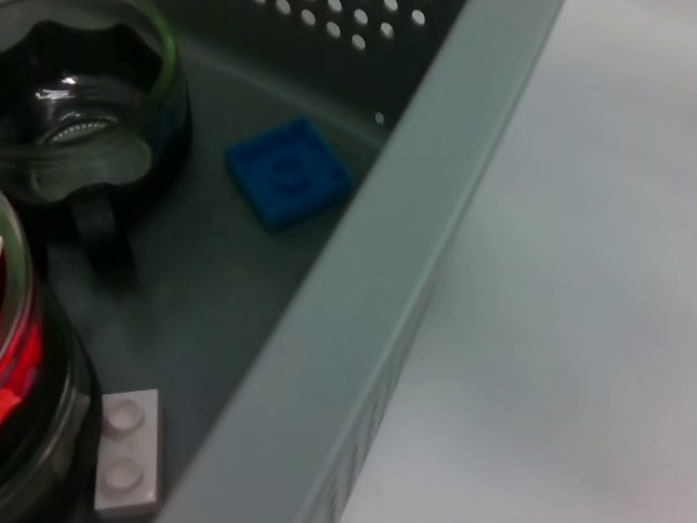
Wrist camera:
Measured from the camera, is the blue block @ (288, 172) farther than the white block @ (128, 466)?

Yes

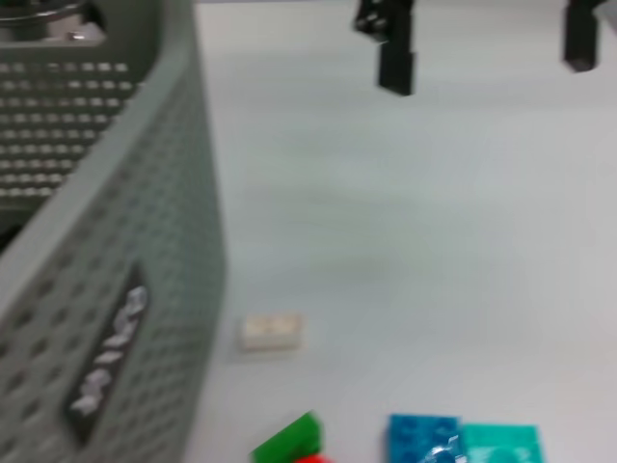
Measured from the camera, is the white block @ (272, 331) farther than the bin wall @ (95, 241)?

Yes

